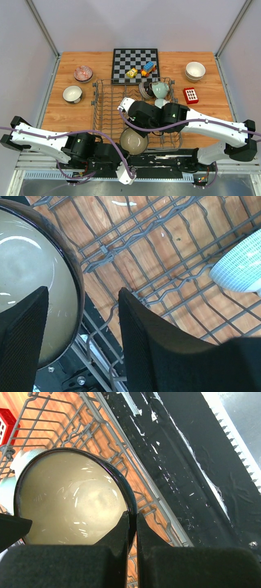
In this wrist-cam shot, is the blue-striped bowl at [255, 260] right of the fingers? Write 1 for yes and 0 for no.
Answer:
1
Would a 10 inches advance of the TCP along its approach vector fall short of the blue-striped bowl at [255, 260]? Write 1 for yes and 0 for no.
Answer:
0
